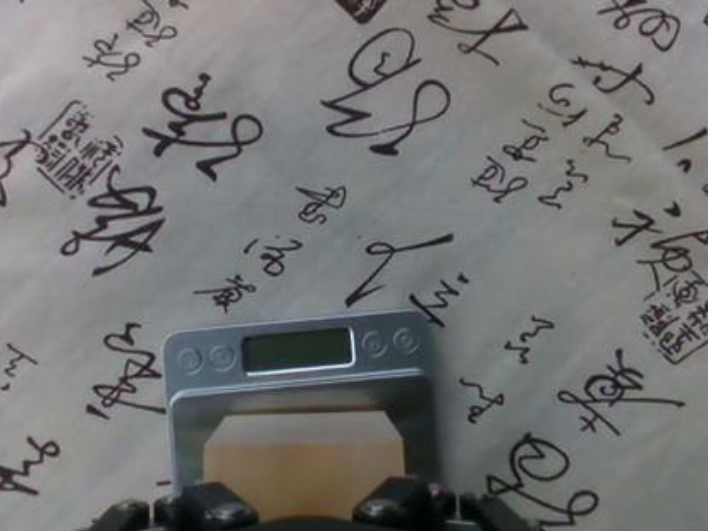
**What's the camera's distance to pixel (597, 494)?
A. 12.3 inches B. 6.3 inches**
A

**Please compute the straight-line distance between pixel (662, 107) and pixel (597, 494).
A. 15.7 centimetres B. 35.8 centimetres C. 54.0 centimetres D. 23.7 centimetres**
A

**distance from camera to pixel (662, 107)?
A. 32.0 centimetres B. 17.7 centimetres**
A

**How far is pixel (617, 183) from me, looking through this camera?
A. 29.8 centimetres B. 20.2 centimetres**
A

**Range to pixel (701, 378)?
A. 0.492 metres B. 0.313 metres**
B

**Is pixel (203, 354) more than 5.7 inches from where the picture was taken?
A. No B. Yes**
B

